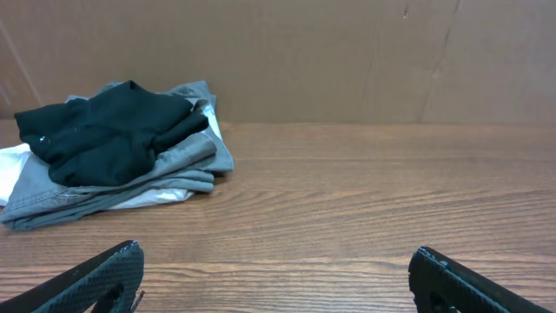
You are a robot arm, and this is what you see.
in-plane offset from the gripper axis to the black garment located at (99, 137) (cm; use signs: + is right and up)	[-22.7, -6.1]
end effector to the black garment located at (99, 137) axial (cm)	25.7
